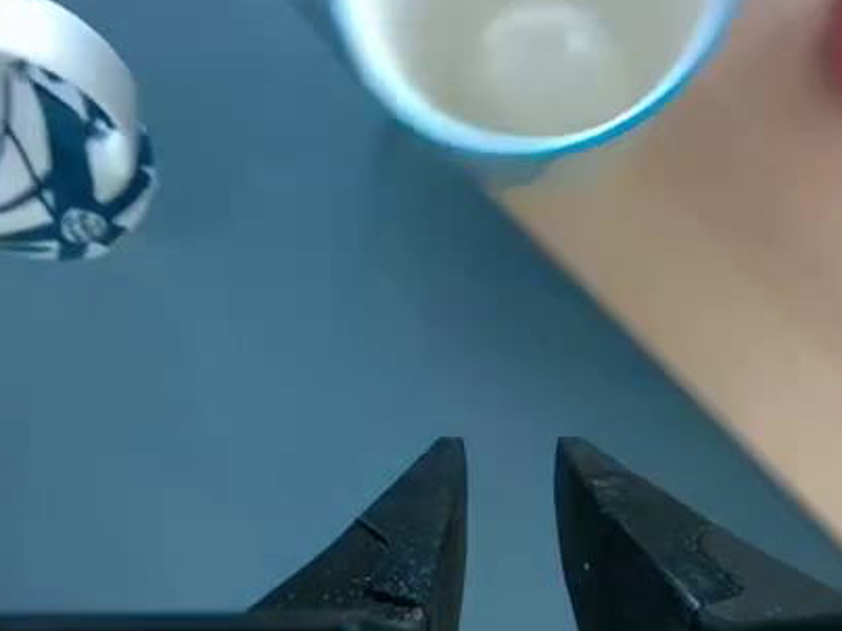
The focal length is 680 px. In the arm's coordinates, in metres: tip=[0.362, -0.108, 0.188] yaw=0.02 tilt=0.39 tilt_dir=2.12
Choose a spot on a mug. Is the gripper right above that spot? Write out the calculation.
Mug: pixel (521, 69)
Going straight down, the gripper lands at: (574, 395)
Gap right in the image ~ -0.019 m
Gap up in the image ~ 0.124 m
Image right, in the arm's axes = (cos(yaw), sin(yaw)) = (cos(0.02), sin(0.02)) = (1.000, 0.020)
Image up, in the arm's axes = (-sin(yaw), cos(yaw)) = (-0.020, 1.000)
Move = gap right * image right + gap up * image up = -0.019 * (1.000, 0.020) + 0.124 * (-0.020, 1.000) = (-0.021, 0.124) m
Target = tip + move = (0.362, -0.108) + (-0.021, 0.124) = (0.341, 0.016) m
Length of the move = sqrt((-0.021)**2 + 0.124**2) = 0.126 m
Lined up (within 0.02 m)? 0.126 >= 0.02, so no
